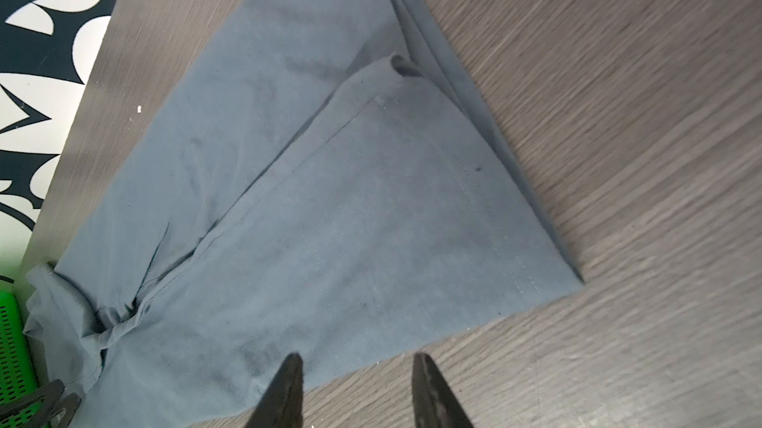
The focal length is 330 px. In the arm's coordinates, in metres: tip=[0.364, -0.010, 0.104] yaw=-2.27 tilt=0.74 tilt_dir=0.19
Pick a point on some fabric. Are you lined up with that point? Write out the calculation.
Fabric: pixel (319, 215)
Going straight down, the gripper lands at: (455, 285)
Offset right in the image ≈ -0.087 m
Offset up in the image ≈ 0.026 m
Image right, in the arm's axes = (cos(yaw), sin(yaw)) = (cos(-2.27), sin(-2.27)) = (-0.644, -0.765)
Image up, in the arm's axes = (-sin(yaw), cos(yaw)) = (0.765, -0.644)
Move = offset right × image right + offset up × image up = -0.087 × (-0.644, -0.765) + 0.026 × (0.765, -0.644) = (0.076, 0.050) m
Goal = tip + move = (0.364, -0.010) + (0.076, 0.050) = (0.440, 0.040) m
Length of the move = √(0.076² + 0.050²) = 0.091 m
Lined up (within 0.02 m)? 0.091 ≥ 0.02, so no
